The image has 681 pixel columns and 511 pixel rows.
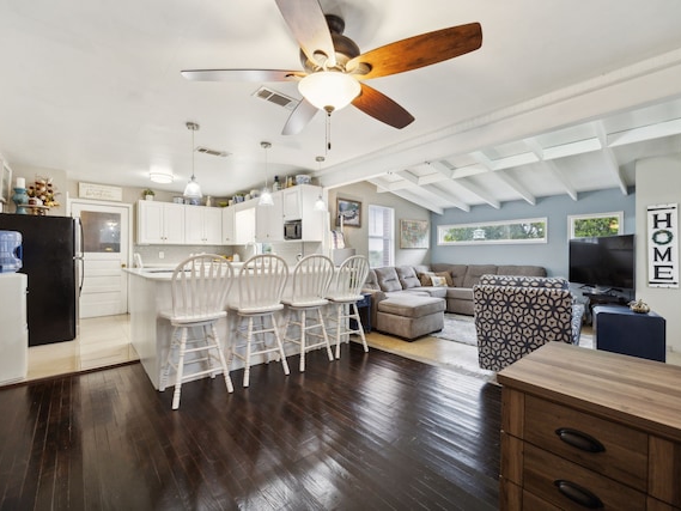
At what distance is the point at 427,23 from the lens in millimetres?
1836

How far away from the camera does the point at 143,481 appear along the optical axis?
1561mm

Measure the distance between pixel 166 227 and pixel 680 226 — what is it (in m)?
7.74

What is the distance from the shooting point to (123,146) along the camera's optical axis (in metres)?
3.82

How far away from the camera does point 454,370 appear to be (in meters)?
3.04

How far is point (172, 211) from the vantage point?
20.1 feet

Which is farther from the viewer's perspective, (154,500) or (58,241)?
(58,241)

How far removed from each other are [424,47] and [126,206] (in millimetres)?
6154

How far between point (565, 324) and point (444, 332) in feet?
7.32

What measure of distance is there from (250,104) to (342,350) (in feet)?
9.03

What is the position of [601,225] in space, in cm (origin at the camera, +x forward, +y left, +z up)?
(546, -457, 52)

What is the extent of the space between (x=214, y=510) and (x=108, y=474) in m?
0.67

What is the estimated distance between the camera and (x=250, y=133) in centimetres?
346

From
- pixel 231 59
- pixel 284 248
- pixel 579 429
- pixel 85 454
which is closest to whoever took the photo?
pixel 579 429

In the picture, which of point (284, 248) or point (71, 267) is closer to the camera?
point (71, 267)

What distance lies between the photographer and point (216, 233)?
6.70 metres

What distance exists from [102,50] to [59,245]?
300 centimetres

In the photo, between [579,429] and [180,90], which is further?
[180,90]

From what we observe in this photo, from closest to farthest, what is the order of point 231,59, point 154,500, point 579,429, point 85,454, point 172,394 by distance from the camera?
point 579,429, point 154,500, point 85,454, point 231,59, point 172,394

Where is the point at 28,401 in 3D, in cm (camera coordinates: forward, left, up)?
(241, 240, -112)

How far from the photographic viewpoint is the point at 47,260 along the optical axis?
3.88m

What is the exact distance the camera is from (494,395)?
98.5 inches

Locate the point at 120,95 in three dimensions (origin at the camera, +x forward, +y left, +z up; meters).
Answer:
(2.61, 1.84, 1.34)
